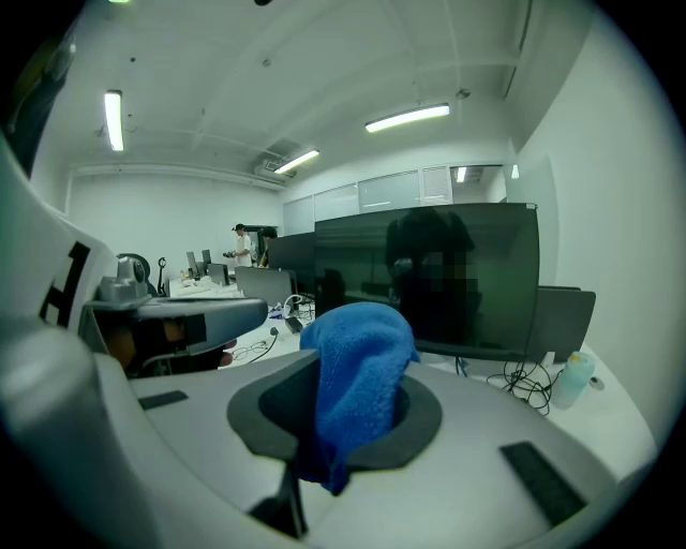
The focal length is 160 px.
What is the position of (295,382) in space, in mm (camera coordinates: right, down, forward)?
(-25, 60, 76)

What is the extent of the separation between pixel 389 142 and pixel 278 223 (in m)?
3.411

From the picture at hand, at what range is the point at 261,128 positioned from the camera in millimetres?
2277

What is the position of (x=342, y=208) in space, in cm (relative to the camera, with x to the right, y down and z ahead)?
(1.2, -133.7, 332.2)

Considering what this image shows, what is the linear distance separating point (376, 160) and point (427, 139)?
3.190 feet

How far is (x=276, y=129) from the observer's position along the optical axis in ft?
7.885

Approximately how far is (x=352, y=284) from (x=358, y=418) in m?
0.402

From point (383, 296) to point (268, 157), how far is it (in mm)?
4468

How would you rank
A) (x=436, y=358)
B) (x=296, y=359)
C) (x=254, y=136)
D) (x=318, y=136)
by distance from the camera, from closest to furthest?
1. (x=296, y=359)
2. (x=436, y=358)
3. (x=254, y=136)
4. (x=318, y=136)

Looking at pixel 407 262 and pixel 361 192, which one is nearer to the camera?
pixel 407 262

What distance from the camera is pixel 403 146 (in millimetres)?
2344

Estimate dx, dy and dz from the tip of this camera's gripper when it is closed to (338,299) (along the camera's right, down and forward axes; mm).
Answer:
(-5, 35, 389)

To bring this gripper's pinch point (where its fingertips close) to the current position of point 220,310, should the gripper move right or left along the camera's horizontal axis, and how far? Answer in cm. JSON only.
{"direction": "left", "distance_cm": 8.5}

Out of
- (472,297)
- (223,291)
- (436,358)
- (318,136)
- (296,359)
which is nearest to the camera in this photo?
(296,359)

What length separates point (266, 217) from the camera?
4.033 meters

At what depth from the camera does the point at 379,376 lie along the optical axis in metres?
0.073

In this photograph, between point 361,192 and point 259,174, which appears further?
point 259,174

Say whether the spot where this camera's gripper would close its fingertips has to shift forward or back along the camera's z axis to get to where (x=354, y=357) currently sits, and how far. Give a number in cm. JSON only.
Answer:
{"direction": "back", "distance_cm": 2.4}

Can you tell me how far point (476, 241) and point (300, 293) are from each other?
0.922 meters

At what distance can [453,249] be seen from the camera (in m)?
0.320

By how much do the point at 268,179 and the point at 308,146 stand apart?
51.31 inches

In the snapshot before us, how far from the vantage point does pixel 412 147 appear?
2.271 meters

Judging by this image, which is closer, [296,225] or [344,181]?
[344,181]

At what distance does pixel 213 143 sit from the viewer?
2.280m

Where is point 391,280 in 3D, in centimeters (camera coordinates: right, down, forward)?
(12.7, 2.3, 40.2)

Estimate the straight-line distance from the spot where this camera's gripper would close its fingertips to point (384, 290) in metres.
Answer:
0.330

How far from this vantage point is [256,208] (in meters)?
3.797
